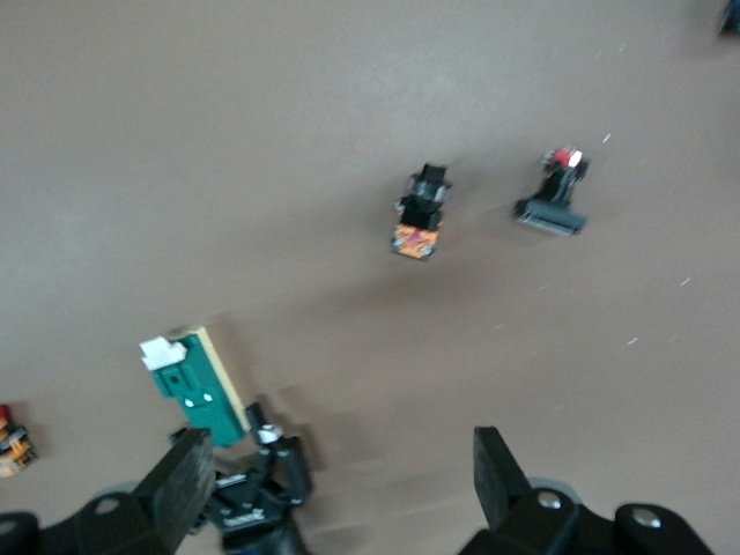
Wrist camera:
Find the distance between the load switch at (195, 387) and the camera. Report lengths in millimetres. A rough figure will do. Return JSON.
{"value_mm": 419}
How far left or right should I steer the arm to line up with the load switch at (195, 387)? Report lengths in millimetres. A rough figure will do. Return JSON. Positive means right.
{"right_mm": -153}
